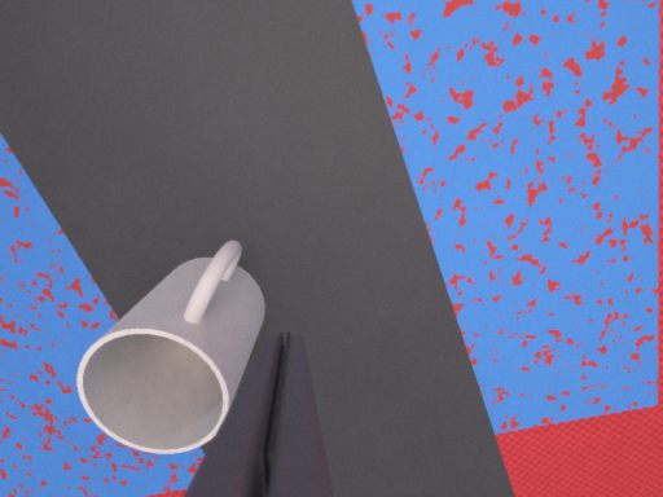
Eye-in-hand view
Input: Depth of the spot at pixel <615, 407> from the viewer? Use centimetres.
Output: Roughly 32.7 cm.
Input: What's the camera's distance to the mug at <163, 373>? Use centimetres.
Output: Roughly 27.3 cm.
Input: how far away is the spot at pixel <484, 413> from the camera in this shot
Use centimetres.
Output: Roughly 33.2 cm.
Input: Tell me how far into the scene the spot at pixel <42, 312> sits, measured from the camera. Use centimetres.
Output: Roughly 31.3 cm.
